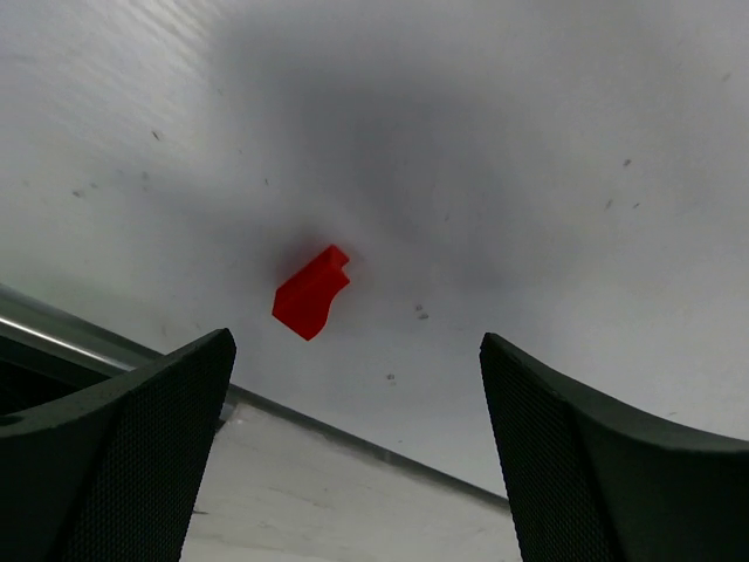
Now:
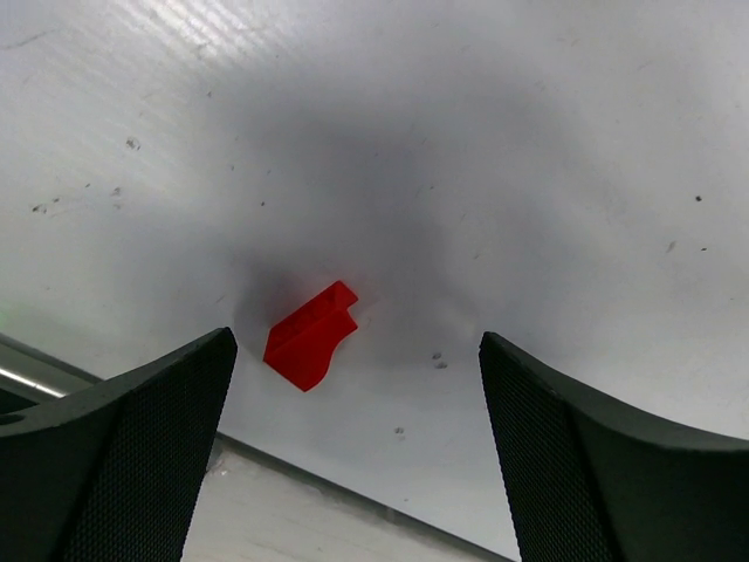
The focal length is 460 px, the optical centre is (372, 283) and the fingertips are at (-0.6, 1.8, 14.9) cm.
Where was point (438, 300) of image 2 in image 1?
[418, 259]
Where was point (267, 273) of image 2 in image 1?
[273, 239]
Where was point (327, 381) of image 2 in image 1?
[326, 330]
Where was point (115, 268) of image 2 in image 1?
[142, 242]
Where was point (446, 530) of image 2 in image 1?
[437, 469]
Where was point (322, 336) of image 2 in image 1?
[320, 292]
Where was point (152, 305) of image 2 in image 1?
[174, 273]
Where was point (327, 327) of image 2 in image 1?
[324, 284]
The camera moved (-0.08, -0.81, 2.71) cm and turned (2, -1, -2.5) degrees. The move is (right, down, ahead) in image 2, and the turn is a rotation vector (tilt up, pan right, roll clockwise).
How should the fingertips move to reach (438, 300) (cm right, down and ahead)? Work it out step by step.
Match in image 1: (418, 259)
Lens distortion: small
Without the rotation = (418, 259) rotated by (-2, 1, 2.5) degrees = (427, 277)
Parallax in y = 277 - 300 = -23 px
Pixels from centre = 277 - 283 = -6 px
Depth = (focal length * move down - pixels from centre * move ahead) / parallax = (460 * (-0.81) - (-6) * 2.71) / (-23) = (-372.6 - (-16.26)) / (-23) = -356.34 / (-23) = 15.5 cm
Right of the camera = (x - centre x) * depth / focal length = (438 - 372) * 15.5 / 460 = 2.2 cm
Down from the camera = (y - centre y) * depth / focal length = (300 - 283) * 15.5 / 460 = 0.6 cm
From the fingertips = (right, down, depth) - fingertips = (2.2, 0.6, 15.5) - (-0.6, 1.8, 14.9) = (2.8, -1.2, 0.6) cm
Between the fingers? maybe
